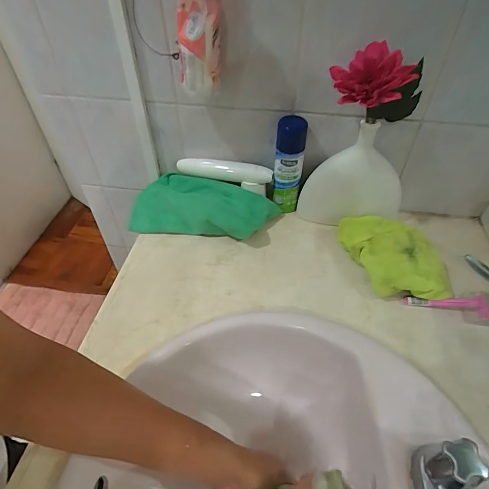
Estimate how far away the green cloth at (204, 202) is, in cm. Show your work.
Endpoints: (135, 202), (281, 211)
Physical size ≈ 26.8 cm
Size in pixels = √((281 - 135)² + (211 - 202)²) = 146 px
Focal length ≈ 340 px
Depth = focal length × physical size / size in pixels = 340 × 26.8 / 146 = 62.4 cm
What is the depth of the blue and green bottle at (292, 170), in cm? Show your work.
Endpoints: (293, 114), (283, 212)
Physical size ≈ 17.4 cm
Size in pixels = √((293 - 283)² + (212 - 114)²) = 99 px
Depth = focal length × physical size / size in pixels = 340 × 17.4 / 99 = 59.8 cm
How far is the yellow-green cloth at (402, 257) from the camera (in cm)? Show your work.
Endpoints: (340, 221), (452, 295)
Physical size ≈ 21.5 cm
Size in pixels = √((452 - 340)² + (295 - 221)²) = 134 px
Depth = focal length × physical size / size in pixels = 340 × 21.5 / 134 = 54.6 cm
